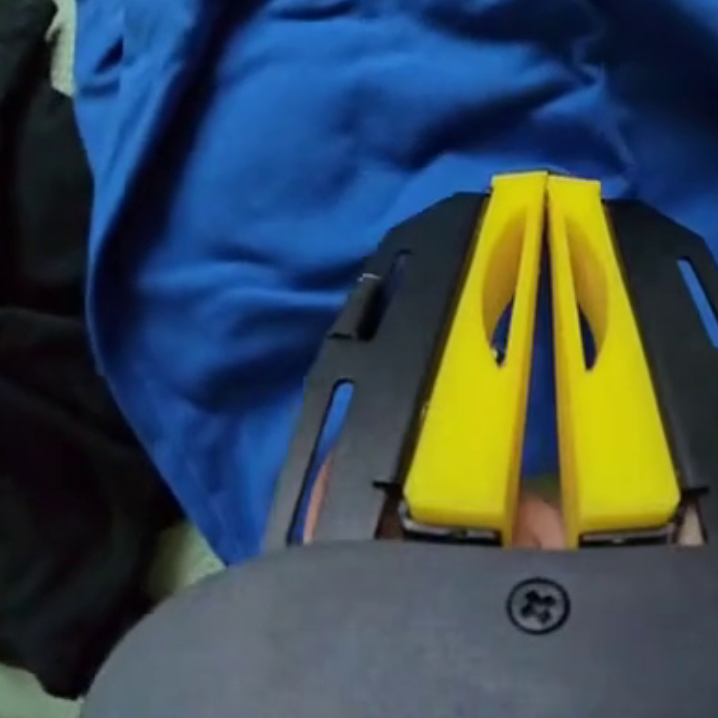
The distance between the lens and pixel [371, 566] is 2.4 inches.
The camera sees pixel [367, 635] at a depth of 2.3 inches.
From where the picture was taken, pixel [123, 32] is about 8.5 inches away.
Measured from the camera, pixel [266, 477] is 9.9 inches away.
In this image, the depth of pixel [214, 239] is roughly 9.0 inches.
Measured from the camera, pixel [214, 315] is 9.3 inches away.
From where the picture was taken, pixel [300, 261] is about 8.8 inches away.
